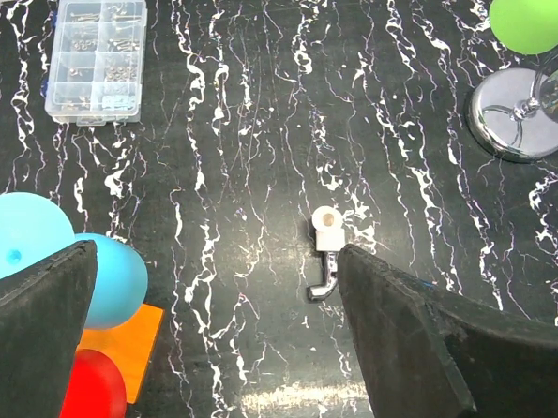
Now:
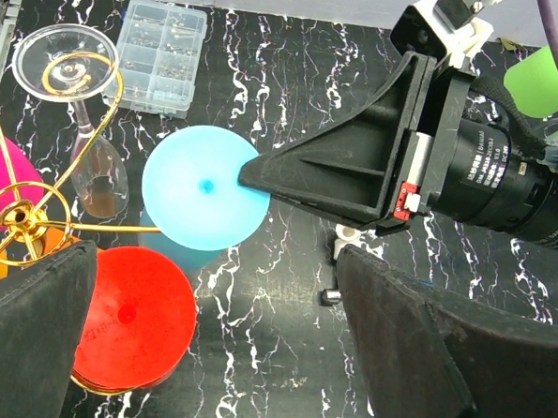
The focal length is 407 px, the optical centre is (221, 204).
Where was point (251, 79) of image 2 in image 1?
[207, 59]
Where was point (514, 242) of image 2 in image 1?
[533, 194]
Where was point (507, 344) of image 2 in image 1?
on the gripper
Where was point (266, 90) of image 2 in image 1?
[225, 69]
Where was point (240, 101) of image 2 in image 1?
[197, 88]
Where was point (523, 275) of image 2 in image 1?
[547, 232]
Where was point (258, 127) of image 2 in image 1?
[220, 115]
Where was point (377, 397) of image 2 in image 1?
on the gripper
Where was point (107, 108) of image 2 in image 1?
[58, 126]
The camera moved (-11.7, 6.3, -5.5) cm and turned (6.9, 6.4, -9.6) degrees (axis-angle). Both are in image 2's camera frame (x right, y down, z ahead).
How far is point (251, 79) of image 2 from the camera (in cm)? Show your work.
Match in image 1: (207, 59)
Lens distortion: small
Corrected for the turn = (207, 59) rotated by (-6.9, -6.4, 9.6) degrees = (182, 107)
Disparity in x = 182 − 251 = -69 px
Pixels from centre = 182 − 221 = -39 px
Depth = (focal length × move right − pixels from centre × move ahead) ÷ disparity = (407 × (-11.7) − (-39) × (-5.5)) ÷ (-69) = (-4761.9 − 214.5) ÷ (-69) = -4976.4 ÷ (-69) = 72.1 cm
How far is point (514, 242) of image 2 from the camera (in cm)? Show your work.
Match in image 1: (533, 194)
Lens distortion: small
Corrected for the turn = (533, 194) rotated by (-6.9, -6.4, 9.6) degrees = (463, 287)
Disparity in x = 463 − 514 = -51 px
Pixels from centre = 463 − 221 = 242 px
Depth = (focal length × move right − pixels from centre × move ahead) ÷ disparity = (407 × (-11.7) − 242 × (-5.5)) ÷ (-51) = (-4761.9 − (-1331)) ÷ (-51) = -3430.9 ÷ (-51) = 67.3 cm
